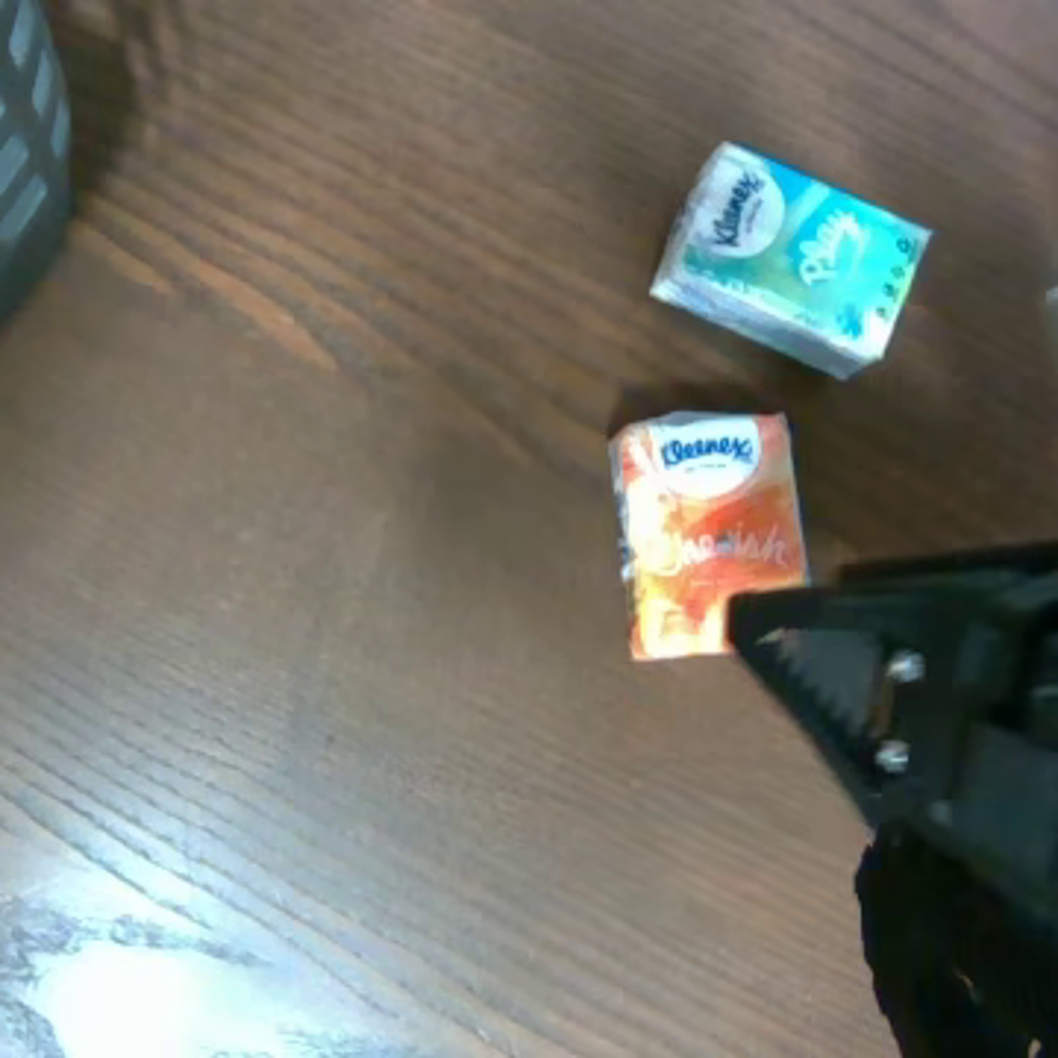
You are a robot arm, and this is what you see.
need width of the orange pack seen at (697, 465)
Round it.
6cm.

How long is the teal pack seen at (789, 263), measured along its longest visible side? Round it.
8cm.

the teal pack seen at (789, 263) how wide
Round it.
5cm.

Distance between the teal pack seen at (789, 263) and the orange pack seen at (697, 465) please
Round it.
7cm.

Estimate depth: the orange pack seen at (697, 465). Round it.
30cm.

